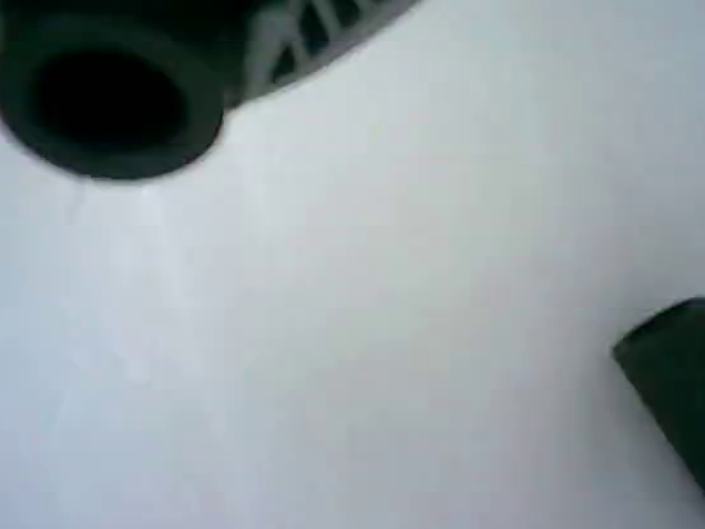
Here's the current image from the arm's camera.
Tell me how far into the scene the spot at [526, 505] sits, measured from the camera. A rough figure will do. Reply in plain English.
That's 0.23 m.
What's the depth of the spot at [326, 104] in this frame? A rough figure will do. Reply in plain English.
It's 0.21 m away.
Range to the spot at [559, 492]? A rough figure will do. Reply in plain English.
It's 0.23 m away.
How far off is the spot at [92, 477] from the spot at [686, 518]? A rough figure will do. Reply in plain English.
Straight line: 0.24 m.
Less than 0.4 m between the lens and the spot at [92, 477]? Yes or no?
Yes
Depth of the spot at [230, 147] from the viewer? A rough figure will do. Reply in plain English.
Approximately 0.22 m.
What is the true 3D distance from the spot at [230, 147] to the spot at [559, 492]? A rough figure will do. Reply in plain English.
Somewhere around 0.18 m.
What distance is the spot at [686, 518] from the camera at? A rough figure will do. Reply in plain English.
I'd estimate 0.22 m.
